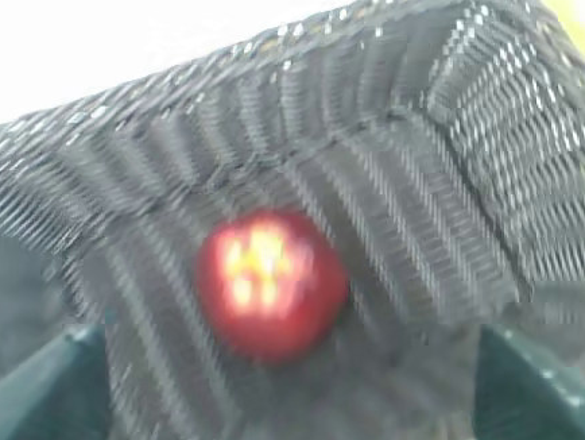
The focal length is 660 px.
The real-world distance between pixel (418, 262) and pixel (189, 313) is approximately 11.5 cm.
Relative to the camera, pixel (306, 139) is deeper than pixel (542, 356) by 22.3 cm.
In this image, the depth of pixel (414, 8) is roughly 27.1 cm.
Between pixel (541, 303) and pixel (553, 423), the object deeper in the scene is pixel (541, 303).
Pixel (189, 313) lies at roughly 31.0 cm from the camera.
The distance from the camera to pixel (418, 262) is 33.1 cm.
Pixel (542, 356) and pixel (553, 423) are 1.6 cm apart.
